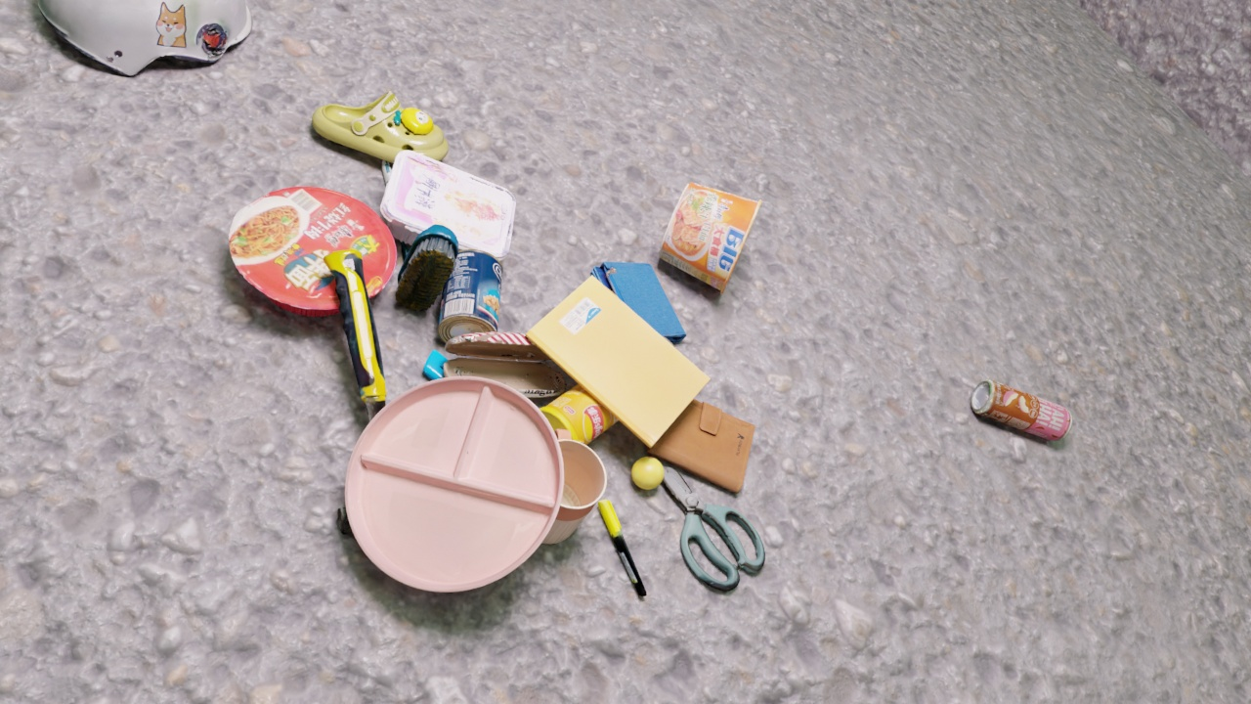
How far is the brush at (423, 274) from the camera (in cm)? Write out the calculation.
Opposite edges: (443, 225), (411, 310)
True span across the line of sight ≈ 11.2 cm
Span in the image = sqrt((443 - 411)^2 + (310 - 225)^2) = 91 px
Focal length ≈ 900 px
Distance = focal length * true span / span in the image = 900 * 11.2 / 91 = 110.8 cm
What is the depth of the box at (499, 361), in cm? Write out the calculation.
Opposite edges: (445, 349), (571, 383)
True span across the line of sight ≈ 16.1 cm
Span in the image = sqrt((571 - 445)^2 + (383 - 349)^2) = 131 px
Distance = focal length * true span / span in the image = 900 * 16.1 / 131 = 110.6 cm
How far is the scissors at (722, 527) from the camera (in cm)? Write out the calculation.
Opposite edges: (663, 482), (765, 551)
True span across the line of sight ≈ 15.4 cm
Span in the image = sqrt((765 - 663)^2 + (551 - 482)^2) = 123 px
Distance = focal length * true span / span in the image = 900 * 15.4 / 123 = 112.7 cm
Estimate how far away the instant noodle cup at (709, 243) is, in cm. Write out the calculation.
Opposite edges: (724, 191), (690, 275)
True span across the line of sight ≈ 13.3 cm
Span in the image = sqrt((724 - 690)^2 + (275 - 191)^2) = 91 px
Distance = focal length * true span / span in the image = 900 * 13.3 / 91 = 131.5 cm
